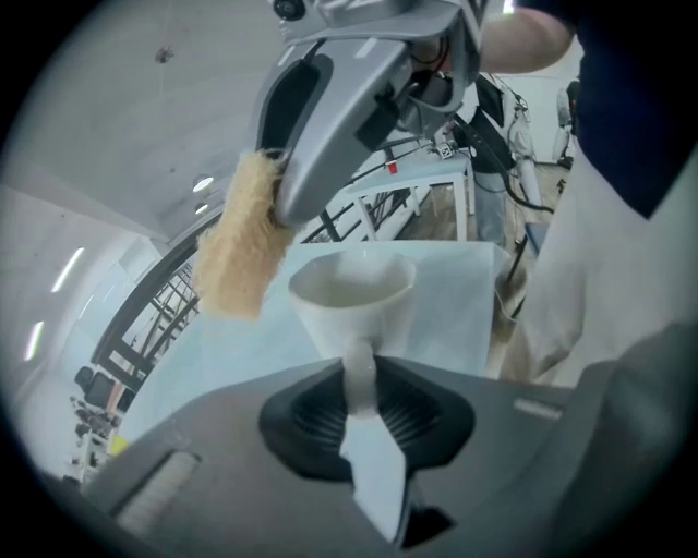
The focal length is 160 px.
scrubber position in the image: 242,250
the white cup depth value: 16.0 cm
